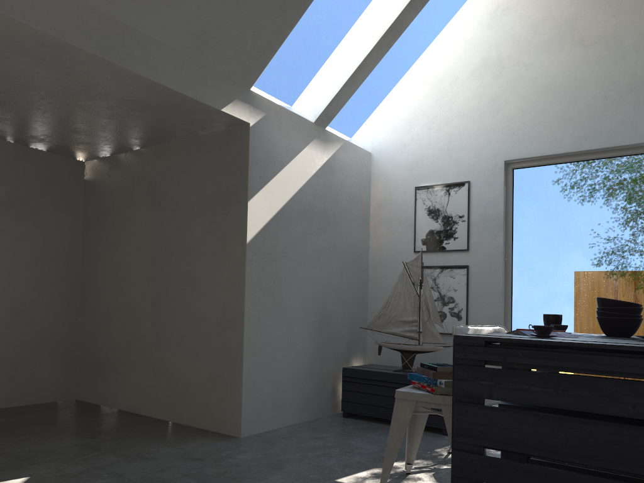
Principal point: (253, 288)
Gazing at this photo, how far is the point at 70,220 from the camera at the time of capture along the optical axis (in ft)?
15.9

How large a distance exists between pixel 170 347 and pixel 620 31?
4.01 m

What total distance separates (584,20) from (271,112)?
246 centimetres

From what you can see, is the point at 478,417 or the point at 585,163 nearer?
the point at 478,417

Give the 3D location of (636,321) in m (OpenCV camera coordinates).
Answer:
(1.99, 0.17, 2.86)

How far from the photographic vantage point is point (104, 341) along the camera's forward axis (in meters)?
4.66

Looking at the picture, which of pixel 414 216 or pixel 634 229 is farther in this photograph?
pixel 414 216

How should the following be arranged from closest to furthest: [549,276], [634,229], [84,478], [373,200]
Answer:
[84,478] → [634,229] → [549,276] → [373,200]

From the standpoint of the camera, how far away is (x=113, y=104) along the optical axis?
3.48 metres

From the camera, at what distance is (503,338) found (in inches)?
86.0

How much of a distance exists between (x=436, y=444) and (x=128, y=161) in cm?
318

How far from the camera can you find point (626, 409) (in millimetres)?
1913

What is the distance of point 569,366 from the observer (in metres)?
2.03

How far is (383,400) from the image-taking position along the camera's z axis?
4.29m

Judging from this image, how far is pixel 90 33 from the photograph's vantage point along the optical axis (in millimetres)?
2759

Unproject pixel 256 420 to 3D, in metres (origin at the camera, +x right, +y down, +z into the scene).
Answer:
(0.01, 0.91, 3.81)

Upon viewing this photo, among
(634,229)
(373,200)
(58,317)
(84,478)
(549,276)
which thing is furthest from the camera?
(373,200)

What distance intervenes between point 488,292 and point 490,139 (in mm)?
1247

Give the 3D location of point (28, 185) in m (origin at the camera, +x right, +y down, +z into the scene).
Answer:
(-1.85, -0.84, 4.53)

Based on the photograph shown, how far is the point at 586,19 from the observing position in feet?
13.4

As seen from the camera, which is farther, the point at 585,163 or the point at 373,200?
the point at 373,200

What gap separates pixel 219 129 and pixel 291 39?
30.6 ft

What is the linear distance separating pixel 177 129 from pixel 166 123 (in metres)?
0.14
